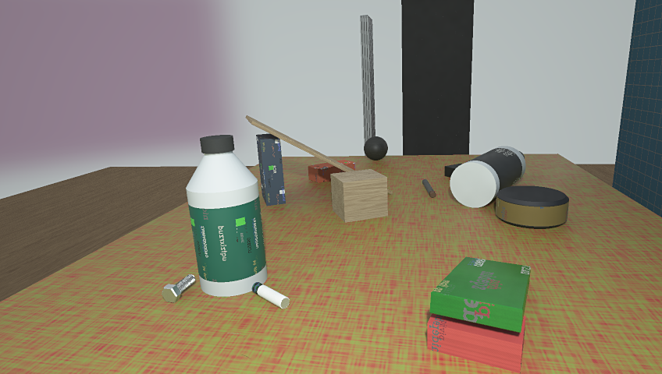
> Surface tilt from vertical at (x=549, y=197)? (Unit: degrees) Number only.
89
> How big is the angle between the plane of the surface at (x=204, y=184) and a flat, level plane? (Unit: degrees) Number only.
55
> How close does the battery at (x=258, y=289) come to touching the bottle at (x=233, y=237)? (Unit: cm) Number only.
0.4
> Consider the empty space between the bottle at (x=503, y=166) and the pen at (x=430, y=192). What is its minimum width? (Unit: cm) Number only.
3.7
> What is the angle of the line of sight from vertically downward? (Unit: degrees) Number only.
75
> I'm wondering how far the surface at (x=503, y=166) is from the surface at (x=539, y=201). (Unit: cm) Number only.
11.6
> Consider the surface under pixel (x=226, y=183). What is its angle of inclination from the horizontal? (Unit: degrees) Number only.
55
